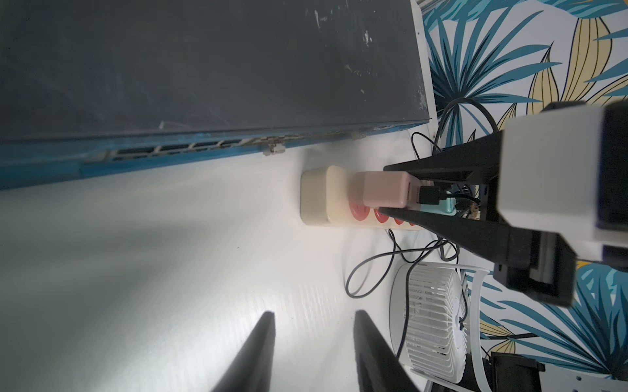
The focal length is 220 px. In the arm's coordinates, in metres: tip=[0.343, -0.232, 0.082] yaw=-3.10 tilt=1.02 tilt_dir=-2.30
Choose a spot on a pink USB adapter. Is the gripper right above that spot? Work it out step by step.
Pink USB adapter: at (385, 189)
Going straight down, the gripper lands at: (235, 295)
Offset right in the image: about 0.079 m
Offset up in the image: about 0.067 m
Image right, in the arm's axes = (cos(yaw), sin(yaw)) = (cos(-3.10), sin(-3.10)) = (-0.999, -0.042)
Image up, in the arm's axes = (-sin(yaw), cos(yaw)) = (0.042, -0.999)
Move = offset right * image right + offset up * image up = 0.079 * (-0.999, -0.042) + 0.067 * (0.042, -0.999) = (-0.076, -0.070) m
Goal = tip + move = (0.343, -0.232) + (-0.076, -0.070) = (0.267, -0.302) m
Length of the move = sqrt((-0.076)^2 + (-0.070)^2) = 0.103 m
Lined up (within 0.02 m)? 0.103 >= 0.02, so no
